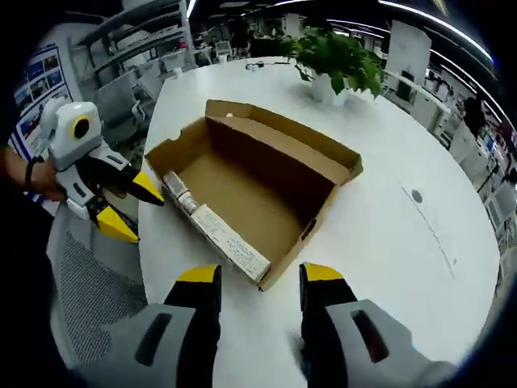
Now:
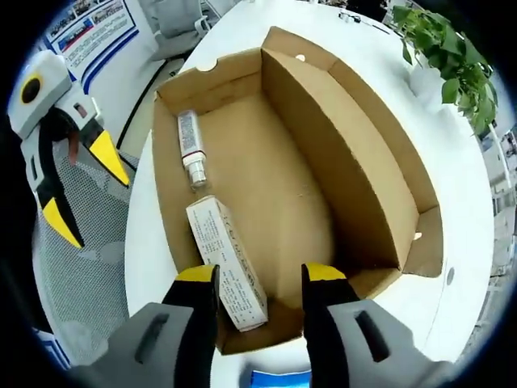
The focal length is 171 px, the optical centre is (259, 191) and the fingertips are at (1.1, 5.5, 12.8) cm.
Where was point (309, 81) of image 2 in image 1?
[241, 127]
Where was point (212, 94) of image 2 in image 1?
[183, 156]
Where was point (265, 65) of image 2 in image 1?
[211, 128]
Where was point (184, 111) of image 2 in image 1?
[167, 172]
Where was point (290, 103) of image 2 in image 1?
[235, 145]
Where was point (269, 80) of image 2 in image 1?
[216, 136]
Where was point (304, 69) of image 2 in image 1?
[236, 120]
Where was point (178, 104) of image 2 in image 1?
[162, 168]
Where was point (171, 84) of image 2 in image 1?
[154, 154]
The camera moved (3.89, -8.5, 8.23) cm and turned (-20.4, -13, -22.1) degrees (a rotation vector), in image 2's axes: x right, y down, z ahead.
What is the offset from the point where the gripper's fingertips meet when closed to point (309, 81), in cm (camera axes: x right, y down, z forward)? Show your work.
In image 1: (241, 127)
Lens distortion: too large to triangulate
Depth by eye ≈ 15.9 cm
Right of the camera ≈ 5.8 cm
Down from the camera ≈ -12.5 cm
From the fingertips = (right, down, depth) - fingertips = (5.8, -12.5, 15.9) - (1.1, 5.5, 12.8) = (4.7, -18.0, 3.1) cm
Between the fingers? no
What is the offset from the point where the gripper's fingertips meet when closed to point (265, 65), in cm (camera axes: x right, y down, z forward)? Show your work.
In image 1: (211, 128)
Lens distortion: too large to triangulate
Depth by eye ≈ 18.7 cm
Right of the camera ≈ 0.8 cm
Down from the camera ≈ -17.1 cm
From the fingertips = (right, down, depth) - fingertips = (0.8, -17.1, 18.7) - (1.1, 5.5, 12.8) = (-0.3, -22.6, 5.9) cm
Between the fingers? no
